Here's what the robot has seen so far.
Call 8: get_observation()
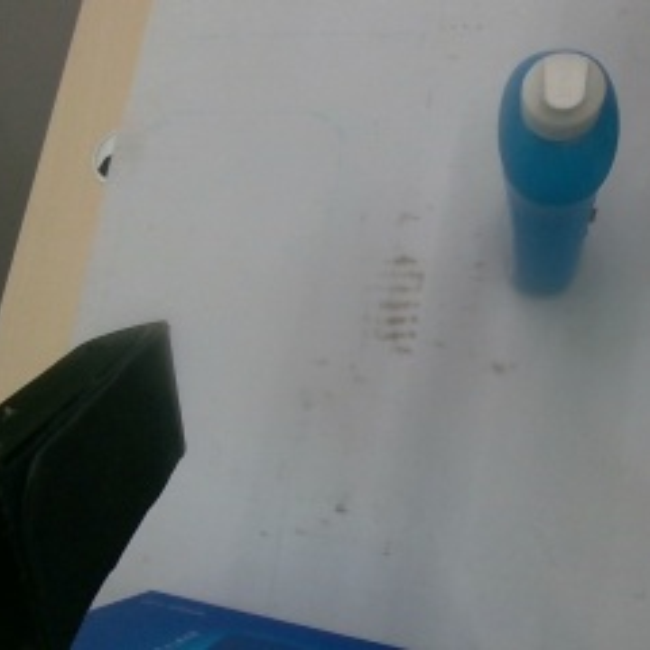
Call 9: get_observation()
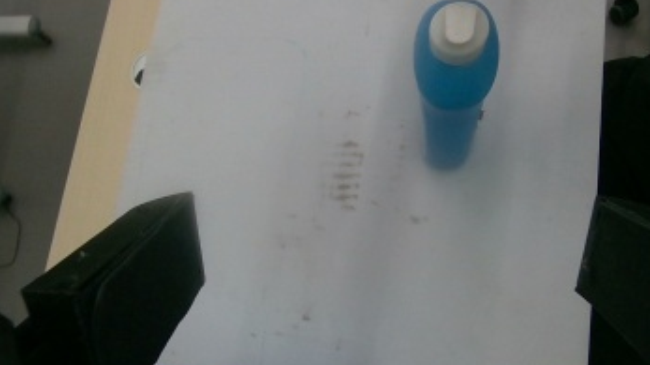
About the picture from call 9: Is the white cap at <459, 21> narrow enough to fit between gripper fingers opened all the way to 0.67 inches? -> No
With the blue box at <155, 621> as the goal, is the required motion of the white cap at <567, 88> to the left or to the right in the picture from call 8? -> Left
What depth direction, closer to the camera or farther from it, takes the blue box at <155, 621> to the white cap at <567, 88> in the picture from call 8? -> Closer
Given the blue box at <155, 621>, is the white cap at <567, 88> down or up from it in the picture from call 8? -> Up
